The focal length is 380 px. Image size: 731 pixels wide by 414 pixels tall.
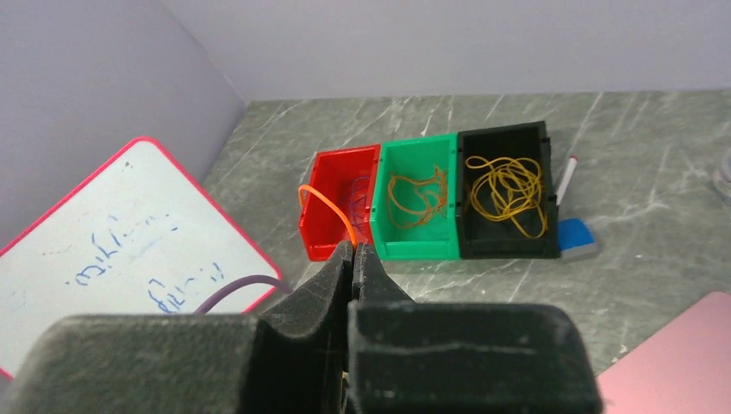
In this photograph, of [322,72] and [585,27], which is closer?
[585,27]

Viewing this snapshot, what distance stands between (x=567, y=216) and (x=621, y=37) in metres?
0.256

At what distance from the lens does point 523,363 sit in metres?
0.030

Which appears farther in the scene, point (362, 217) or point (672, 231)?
point (362, 217)

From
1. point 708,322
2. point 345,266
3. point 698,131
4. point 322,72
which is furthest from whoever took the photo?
point 322,72

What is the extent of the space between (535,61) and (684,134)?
227 mm

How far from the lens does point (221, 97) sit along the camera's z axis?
921 mm

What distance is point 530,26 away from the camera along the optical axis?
21.20 inches

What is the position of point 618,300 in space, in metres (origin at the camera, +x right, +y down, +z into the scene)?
(0.293, 0.113, 0.441)

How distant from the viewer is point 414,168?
61.4 centimetres

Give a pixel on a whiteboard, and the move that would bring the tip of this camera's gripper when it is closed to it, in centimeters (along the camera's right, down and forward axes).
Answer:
(111, 241), offset (-37.7, 3.5, 39.6)

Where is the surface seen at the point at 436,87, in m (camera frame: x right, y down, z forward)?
(0.122, -0.222, 0.706)

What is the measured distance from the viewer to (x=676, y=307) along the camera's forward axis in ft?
1.364

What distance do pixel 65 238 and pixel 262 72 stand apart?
51.2 cm

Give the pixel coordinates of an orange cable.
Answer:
(337,210)

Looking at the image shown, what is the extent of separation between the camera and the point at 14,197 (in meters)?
0.595

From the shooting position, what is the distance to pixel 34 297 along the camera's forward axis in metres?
0.545

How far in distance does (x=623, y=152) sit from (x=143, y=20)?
2.917 feet

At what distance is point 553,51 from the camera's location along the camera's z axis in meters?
0.559
